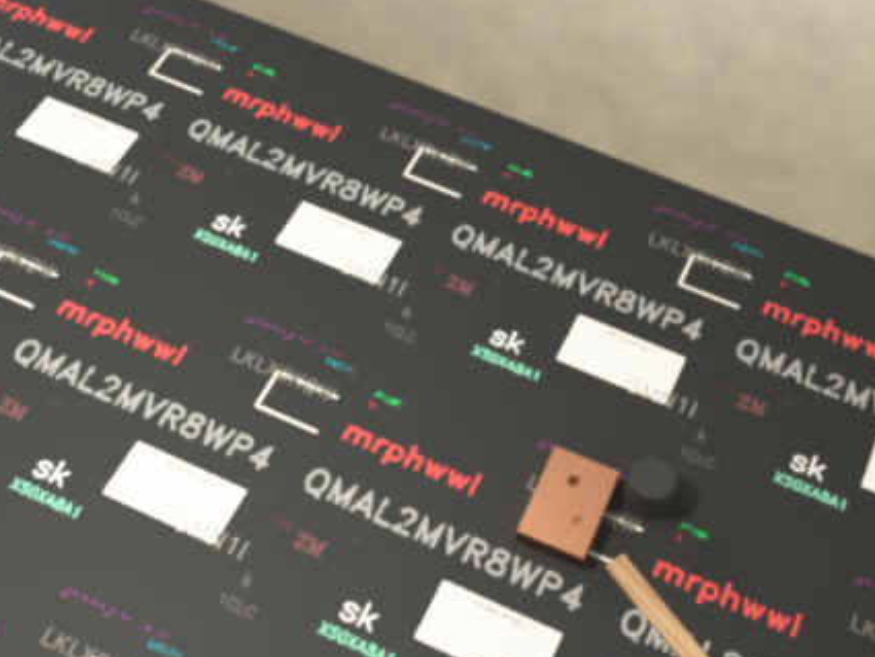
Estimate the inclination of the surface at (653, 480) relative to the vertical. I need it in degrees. 90°
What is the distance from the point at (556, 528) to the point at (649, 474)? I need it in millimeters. 63 mm
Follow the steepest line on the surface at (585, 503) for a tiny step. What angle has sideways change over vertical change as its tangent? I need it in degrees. 90°
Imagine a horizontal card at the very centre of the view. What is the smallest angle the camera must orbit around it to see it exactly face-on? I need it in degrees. 33°
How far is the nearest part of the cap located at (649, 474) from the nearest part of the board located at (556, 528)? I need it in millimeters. 5 mm
